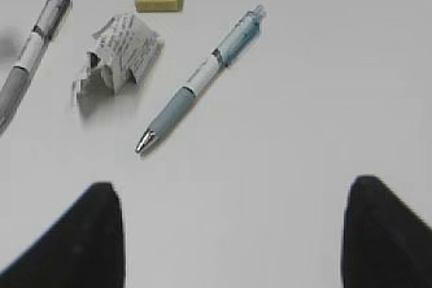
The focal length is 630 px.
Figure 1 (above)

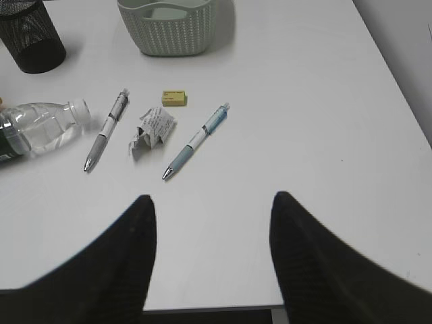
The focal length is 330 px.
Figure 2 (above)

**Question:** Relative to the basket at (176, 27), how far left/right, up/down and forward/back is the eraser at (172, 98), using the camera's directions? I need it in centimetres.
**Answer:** 0.5 centimetres to the left, then 10.5 centimetres down, then 1.5 centimetres back.

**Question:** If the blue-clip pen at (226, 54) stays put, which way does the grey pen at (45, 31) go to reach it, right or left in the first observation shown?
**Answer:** Right.

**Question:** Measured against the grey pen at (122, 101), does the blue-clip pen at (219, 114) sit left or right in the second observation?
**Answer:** Right.

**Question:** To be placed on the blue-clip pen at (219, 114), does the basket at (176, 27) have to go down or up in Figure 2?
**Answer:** Down.

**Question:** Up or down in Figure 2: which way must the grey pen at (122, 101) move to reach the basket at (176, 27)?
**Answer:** Up.

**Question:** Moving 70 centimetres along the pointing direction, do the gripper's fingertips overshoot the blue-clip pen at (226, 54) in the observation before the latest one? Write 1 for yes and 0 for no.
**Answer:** 1

